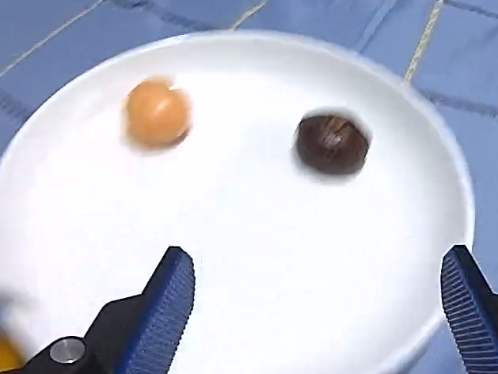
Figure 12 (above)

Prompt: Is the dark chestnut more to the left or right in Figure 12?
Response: right

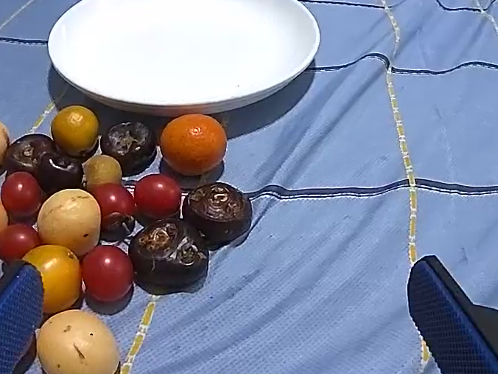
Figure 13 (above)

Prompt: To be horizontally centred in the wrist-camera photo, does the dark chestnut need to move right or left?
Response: right

